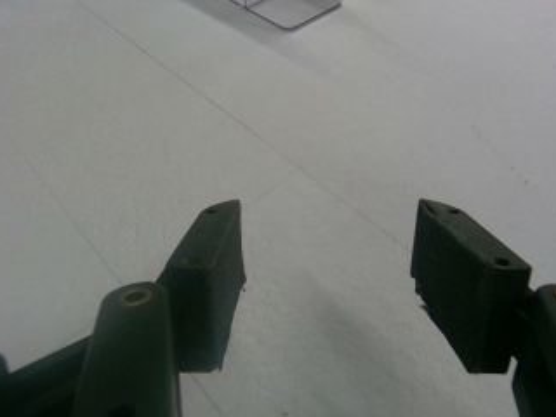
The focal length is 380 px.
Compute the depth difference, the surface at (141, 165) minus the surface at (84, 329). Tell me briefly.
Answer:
4.5 centimeters, approximately.
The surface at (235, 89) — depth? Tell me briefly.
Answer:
Depth: 21.8 centimeters.
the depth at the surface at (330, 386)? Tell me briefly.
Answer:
Somewhere near 12.8 centimeters.
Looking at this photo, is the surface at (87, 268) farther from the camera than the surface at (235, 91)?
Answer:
no
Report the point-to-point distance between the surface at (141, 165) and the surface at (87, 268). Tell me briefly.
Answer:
It comes to 5.5 centimeters.
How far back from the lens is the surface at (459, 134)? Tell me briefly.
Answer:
Roughly 19.5 centimeters.
